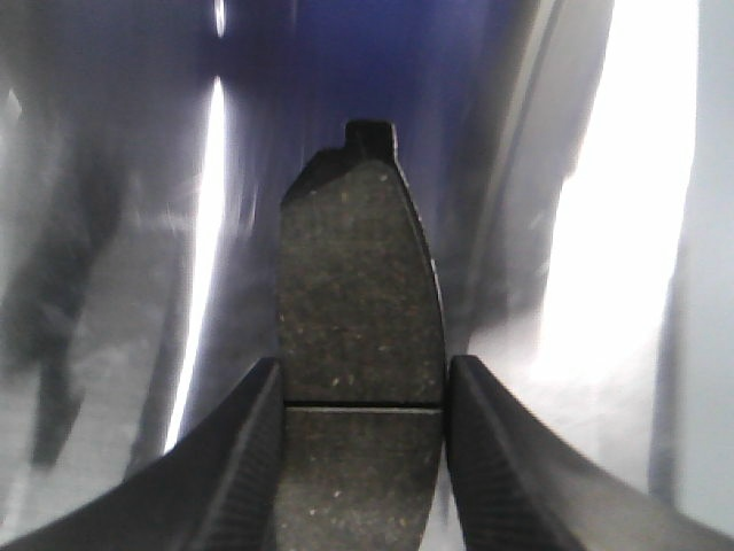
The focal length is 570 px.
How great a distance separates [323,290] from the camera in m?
0.12

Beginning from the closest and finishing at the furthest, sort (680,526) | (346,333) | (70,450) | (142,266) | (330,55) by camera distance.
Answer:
(680,526) < (346,333) < (70,450) < (142,266) < (330,55)

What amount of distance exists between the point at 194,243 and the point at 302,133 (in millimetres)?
80

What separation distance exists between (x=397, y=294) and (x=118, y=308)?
7.31 inches

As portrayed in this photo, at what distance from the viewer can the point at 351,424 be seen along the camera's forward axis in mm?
118

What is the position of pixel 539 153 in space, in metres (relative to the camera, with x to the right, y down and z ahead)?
(0.091, -0.054, 0.294)

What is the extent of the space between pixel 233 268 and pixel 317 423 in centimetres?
16.5

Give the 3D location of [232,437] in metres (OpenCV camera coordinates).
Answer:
(-0.020, 0.027, 0.086)

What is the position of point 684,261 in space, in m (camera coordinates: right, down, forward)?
(0.156, 0.002, 0.278)

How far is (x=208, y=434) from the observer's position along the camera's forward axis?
8.8cm

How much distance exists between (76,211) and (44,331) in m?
0.06

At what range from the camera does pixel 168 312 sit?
0.26 metres

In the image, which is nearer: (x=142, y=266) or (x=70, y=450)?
(x=70, y=450)

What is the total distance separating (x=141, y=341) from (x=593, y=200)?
9.01 inches

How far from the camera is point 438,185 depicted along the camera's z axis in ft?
0.94

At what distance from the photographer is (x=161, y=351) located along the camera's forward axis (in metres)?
0.26

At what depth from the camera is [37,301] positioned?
10.28 inches

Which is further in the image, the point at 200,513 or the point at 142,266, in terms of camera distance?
the point at 142,266

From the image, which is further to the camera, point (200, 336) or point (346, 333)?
point (200, 336)

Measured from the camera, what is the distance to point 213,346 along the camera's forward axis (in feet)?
0.85

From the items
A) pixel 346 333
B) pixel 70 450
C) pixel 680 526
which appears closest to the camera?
pixel 680 526

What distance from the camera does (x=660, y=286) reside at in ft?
0.90

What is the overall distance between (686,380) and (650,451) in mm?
38
